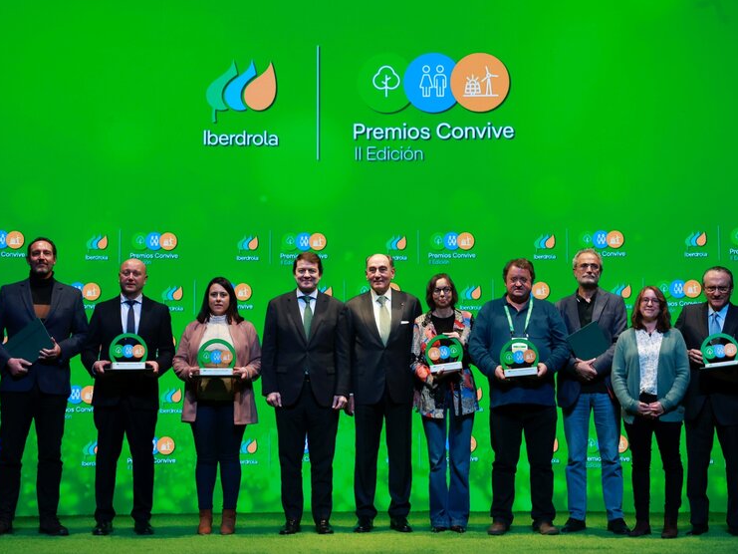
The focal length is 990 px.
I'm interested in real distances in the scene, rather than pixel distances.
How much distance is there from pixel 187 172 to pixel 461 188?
1899 mm

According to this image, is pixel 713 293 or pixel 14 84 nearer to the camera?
pixel 713 293

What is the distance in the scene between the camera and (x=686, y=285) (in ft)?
22.2

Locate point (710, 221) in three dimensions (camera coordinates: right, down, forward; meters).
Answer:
(2.37, -0.38, 6.83)

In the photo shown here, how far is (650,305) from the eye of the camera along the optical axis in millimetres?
5351

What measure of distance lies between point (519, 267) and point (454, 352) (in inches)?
23.8

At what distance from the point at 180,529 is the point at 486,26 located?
3.94m

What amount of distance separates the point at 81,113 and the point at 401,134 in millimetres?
2224

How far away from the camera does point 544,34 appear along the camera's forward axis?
22.8 feet

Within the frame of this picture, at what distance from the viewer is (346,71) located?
22.7ft

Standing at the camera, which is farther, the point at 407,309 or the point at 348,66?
the point at 348,66

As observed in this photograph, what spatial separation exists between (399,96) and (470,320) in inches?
78.6

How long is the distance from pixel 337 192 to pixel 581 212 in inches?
66.7

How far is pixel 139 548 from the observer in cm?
508

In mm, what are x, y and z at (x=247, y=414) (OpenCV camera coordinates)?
(-676, 762, 5500)

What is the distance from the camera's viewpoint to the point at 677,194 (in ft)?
22.5

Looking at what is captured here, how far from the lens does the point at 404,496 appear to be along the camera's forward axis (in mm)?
5589

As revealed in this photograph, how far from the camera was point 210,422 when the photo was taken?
5.47 meters

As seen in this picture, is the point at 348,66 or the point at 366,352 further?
the point at 348,66

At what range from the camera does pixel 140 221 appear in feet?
22.3

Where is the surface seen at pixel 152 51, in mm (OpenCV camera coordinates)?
(-1505, -1571, 6887)
